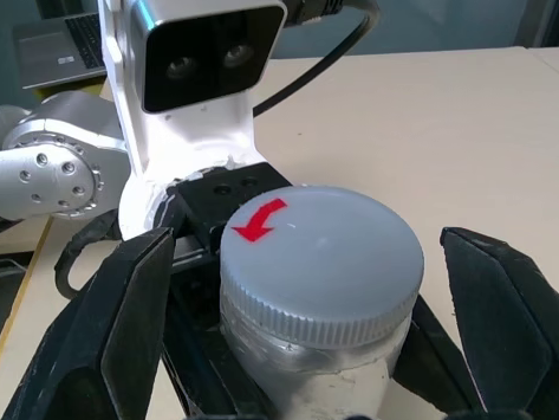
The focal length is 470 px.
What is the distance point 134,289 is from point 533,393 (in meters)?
0.075

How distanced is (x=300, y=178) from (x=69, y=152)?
0.882 feet

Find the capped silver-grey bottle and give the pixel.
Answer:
(318, 290)

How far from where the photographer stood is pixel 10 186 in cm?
20.9

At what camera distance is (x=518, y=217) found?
15.76 inches

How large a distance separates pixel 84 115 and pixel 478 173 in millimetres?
372

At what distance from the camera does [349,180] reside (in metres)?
0.443

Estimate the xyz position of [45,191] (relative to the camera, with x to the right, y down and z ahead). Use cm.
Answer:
(-11.0, -0.9, 21.4)

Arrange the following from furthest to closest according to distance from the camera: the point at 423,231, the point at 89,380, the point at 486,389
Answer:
the point at 423,231, the point at 486,389, the point at 89,380

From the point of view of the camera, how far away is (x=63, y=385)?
0.067 metres

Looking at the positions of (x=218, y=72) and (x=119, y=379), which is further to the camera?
(x=218, y=72)

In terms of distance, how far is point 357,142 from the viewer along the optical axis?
0.498 meters

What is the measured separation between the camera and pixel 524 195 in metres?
0.425

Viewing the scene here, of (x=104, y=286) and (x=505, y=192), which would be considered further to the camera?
(x=505, y=192)

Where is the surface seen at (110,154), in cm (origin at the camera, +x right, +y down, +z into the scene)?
(-7.8, -2.6, 21.1)

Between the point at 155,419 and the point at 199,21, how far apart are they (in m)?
0.225

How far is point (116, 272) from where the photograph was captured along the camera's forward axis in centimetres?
9.1

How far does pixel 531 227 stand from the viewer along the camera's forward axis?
1.278ft
